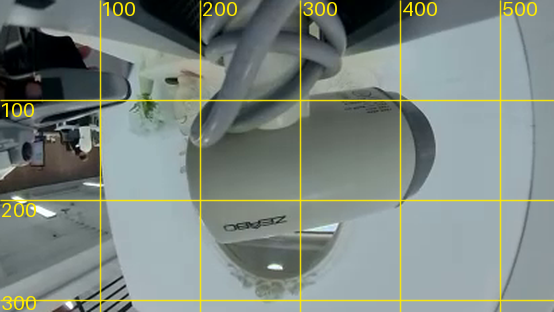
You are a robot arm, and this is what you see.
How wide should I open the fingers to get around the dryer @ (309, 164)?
around 5.7 cm
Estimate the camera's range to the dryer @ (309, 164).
around 9.5 cm
